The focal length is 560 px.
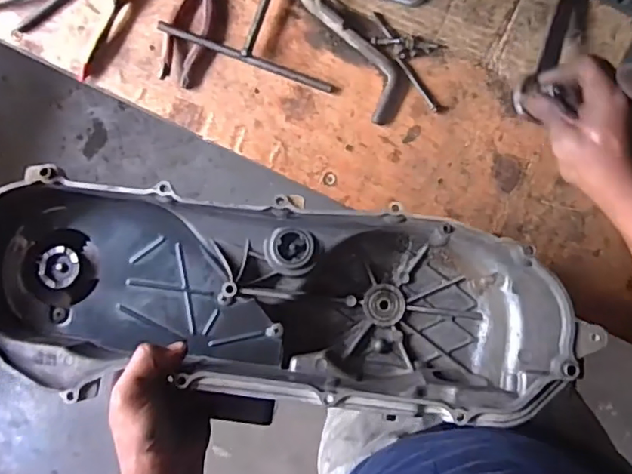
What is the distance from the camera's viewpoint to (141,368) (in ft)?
1.428

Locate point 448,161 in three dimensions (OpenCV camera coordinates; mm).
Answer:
(133, -75, 551)

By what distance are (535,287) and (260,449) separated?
3.634 feet

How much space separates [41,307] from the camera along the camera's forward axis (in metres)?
0.518

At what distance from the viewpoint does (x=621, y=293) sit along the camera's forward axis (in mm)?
516

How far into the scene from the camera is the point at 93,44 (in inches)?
24.29

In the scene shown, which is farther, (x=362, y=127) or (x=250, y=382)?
(x=362, y=127)

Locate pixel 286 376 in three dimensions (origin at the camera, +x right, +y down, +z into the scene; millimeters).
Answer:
(-24, 117, 483)

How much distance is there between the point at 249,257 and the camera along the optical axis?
0.494m

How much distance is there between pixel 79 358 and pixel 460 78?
1.390 feet

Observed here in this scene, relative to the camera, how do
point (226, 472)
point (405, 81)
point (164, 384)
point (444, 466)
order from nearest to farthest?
point (444, 466) < point (164, 384) < point (405, 81) < point (226, 472)

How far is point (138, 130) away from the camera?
1.380 metres

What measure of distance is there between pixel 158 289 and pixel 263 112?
21.0cm

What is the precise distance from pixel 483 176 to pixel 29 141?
1.281 m

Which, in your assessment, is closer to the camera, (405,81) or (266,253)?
(266,253)

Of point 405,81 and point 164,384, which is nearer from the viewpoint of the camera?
point 164,384

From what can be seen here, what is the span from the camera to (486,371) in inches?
19.30

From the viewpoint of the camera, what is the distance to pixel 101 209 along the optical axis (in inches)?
20.21

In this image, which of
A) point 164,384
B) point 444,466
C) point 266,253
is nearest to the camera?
point 444,466

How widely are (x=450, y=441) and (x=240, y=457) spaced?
1.083 metres

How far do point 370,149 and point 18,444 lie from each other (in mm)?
1384

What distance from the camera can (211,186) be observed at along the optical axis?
136.2 centimetres

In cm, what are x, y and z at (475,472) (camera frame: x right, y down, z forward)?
(10.1, 14.7, 35.3)
